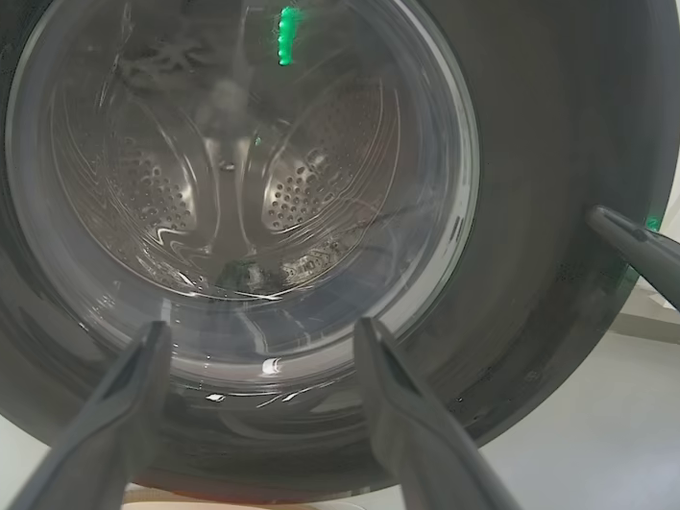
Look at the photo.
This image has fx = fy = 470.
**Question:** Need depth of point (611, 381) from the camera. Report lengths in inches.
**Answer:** 53.0 in

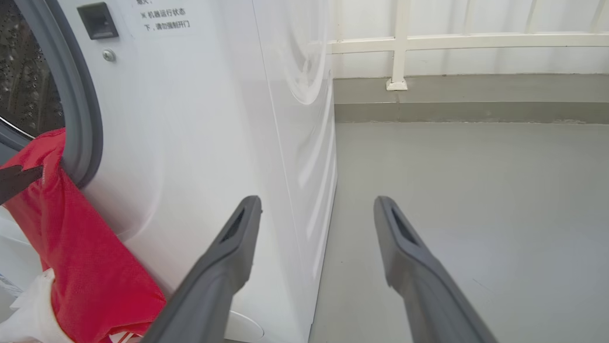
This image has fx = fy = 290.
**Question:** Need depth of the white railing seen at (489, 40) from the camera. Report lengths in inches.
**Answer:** 37.8 in

